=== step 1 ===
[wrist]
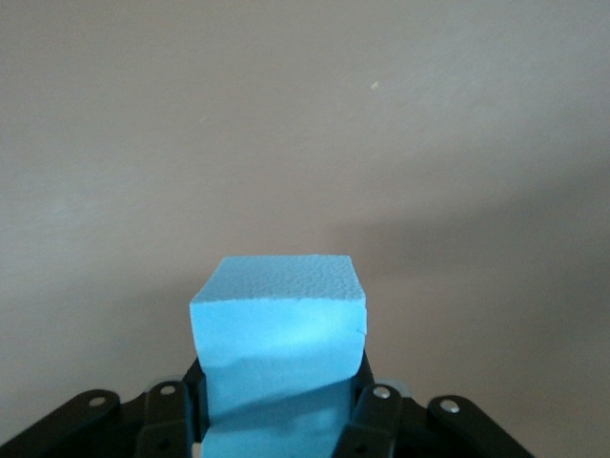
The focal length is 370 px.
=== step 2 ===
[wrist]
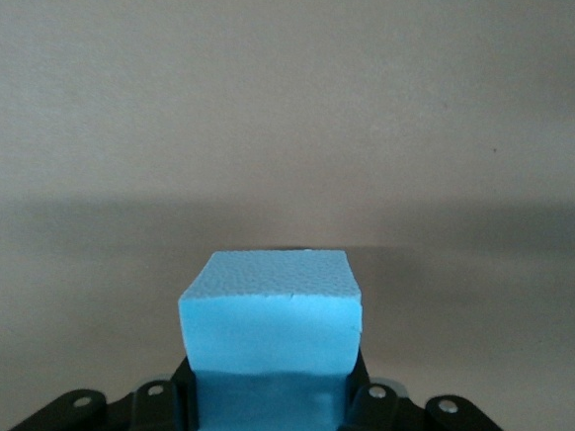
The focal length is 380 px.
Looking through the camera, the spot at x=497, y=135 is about 0.207 m away.
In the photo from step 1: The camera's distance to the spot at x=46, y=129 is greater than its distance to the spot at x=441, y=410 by 0.194 m.
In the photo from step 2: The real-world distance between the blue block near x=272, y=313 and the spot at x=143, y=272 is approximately 0.128 m.
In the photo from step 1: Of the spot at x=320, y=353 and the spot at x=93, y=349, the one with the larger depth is the spot at x=93, y=349.
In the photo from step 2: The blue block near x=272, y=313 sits 0.117 m from the camera.
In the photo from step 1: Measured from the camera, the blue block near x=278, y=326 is 0.117 m away.
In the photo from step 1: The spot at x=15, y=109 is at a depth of 0.298 m.
